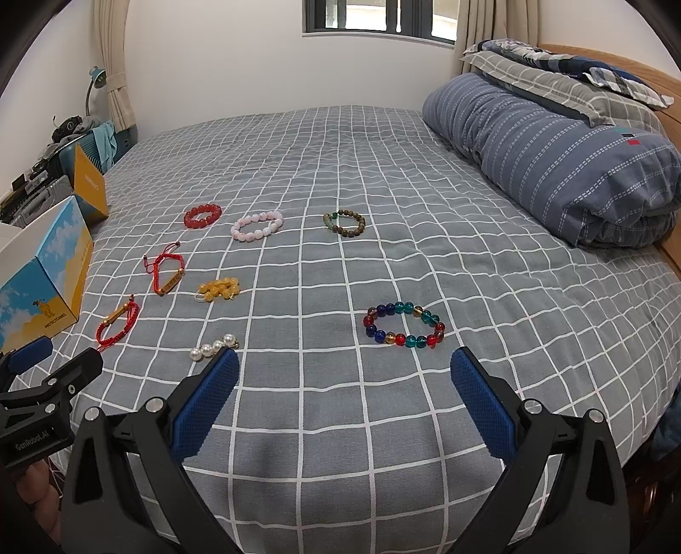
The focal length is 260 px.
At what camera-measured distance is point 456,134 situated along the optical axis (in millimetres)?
660

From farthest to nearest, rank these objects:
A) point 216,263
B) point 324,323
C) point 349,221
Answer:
1. point 349,221
2. point 216,263
3. point 324,323

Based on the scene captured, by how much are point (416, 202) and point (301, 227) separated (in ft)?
0.667

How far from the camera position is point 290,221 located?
0.368 meters

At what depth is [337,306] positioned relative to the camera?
0.252 meters

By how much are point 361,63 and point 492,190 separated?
0.870m

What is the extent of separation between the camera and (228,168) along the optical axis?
597mm

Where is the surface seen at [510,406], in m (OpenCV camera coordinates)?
(0.052, 0.042, 0.065)

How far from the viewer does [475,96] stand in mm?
547

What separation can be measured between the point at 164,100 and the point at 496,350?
5.196 feet

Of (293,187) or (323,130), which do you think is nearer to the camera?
(293,187)

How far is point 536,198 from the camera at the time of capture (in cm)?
35.2

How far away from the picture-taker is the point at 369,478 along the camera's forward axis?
0.133m

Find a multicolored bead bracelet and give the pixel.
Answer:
(403,325)

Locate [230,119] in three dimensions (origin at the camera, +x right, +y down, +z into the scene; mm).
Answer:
(-535, -722, 955)

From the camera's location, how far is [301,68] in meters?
0.875

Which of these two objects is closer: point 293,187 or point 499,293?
point 499,293

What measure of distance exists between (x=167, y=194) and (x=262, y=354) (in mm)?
537
